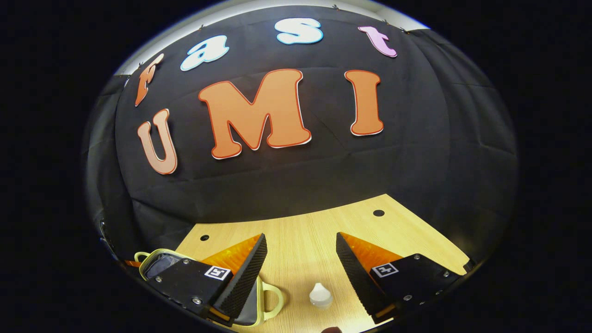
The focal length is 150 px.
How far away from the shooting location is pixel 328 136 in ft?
1.626

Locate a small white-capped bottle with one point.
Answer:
(319, 295)

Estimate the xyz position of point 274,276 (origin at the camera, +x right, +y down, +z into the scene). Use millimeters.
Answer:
(-71, 373, 347)

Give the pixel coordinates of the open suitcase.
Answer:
(157,261)

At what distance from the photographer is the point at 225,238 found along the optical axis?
0.540m

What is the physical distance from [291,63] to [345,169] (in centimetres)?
49.2

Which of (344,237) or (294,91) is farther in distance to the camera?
(294,91)

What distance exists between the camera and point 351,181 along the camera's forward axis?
600 millimetres

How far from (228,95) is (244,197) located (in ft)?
1.453

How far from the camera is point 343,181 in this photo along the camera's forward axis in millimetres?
595

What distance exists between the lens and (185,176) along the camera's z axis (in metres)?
0.492

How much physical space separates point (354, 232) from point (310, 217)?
0.217 metres

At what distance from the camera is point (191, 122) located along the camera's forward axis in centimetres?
40.3

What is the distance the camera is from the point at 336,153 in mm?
529

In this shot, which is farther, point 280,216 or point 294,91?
point 280,216

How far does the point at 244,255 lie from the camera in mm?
100

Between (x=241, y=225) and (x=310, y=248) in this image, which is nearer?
(x=310, y=248)

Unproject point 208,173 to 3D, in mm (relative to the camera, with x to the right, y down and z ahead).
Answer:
(-339, 12, 501)

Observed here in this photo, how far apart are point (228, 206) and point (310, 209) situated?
1.193 feet
